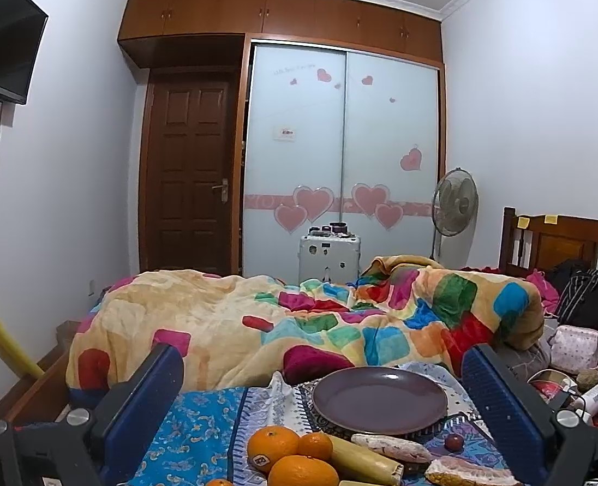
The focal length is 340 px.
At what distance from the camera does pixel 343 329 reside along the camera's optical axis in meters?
0.828

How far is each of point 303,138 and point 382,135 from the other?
57.6 centimetres

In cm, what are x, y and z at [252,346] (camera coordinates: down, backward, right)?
(23.2, -73.1, -10.6)

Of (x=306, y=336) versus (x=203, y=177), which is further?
(x=203, y=177)

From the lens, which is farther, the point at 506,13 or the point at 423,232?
the point at 423,232

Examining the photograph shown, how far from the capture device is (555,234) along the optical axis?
1.279 m

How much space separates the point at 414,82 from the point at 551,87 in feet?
3.968

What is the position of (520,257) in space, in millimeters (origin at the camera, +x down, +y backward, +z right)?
(73, -1553, 1209)

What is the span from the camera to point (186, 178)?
9.029 feet

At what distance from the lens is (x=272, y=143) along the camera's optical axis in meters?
2.248

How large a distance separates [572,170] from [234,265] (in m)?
2.120

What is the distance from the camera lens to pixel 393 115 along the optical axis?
2.297 metres

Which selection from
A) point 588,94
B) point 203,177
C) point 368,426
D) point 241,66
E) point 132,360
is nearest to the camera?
point 368,426

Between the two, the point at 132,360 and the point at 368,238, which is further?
the point at 368,238

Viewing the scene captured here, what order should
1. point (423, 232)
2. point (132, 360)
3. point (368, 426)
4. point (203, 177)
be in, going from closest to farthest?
point (368, 426) → point (132, 360) → point (423, 232) → point (203, 177)

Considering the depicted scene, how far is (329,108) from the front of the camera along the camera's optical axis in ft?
7.387

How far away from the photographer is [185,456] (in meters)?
0.322

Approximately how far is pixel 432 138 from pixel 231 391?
7.979ft

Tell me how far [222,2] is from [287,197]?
1.598 metres

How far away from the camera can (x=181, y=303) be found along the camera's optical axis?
0.867 m

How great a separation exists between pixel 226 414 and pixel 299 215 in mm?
1954

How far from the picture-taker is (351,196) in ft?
7.662

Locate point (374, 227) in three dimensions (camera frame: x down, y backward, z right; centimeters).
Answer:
(-11.1, -237.1, 53.7)
